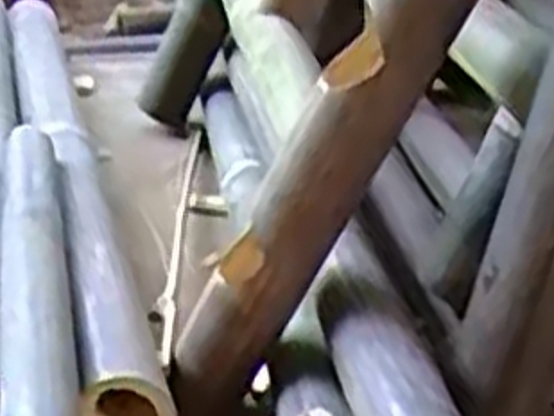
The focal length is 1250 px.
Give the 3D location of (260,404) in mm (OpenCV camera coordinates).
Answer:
(-13, 158, 1016)

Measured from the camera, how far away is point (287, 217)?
0.916 meters

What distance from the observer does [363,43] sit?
885 millimetres

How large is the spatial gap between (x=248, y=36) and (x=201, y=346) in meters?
0.292

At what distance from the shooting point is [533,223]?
83.8cm

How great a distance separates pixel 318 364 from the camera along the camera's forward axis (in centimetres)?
98.1

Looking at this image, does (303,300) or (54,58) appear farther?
(54,58)

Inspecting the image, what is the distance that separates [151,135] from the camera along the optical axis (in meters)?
1.488

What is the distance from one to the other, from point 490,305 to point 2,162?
0.547 m

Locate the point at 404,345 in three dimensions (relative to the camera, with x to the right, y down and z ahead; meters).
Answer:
(0.087, 0.094, 0.876)

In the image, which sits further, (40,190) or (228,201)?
(228,201)

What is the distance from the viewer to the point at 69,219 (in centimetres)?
109.4

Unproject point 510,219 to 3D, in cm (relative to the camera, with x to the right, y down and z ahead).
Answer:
(15.6, 0.7, 85.9)

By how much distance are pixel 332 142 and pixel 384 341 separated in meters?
0.143

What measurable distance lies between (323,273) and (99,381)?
199 mm

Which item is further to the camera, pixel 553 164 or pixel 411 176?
pixel 411 176

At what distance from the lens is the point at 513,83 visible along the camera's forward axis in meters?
0.885

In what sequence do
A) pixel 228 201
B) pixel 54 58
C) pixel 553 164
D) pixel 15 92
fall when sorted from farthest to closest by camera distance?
pixel 54 58
pixel 15 92
pixel 228 201
pixel 553 164

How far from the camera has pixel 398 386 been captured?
0.845 m

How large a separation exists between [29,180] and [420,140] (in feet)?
1.404

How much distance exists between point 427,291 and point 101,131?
1.840 feet

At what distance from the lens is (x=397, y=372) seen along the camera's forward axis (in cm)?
85.4

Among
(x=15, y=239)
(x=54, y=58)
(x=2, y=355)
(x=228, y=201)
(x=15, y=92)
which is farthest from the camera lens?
(x=54, y=58)
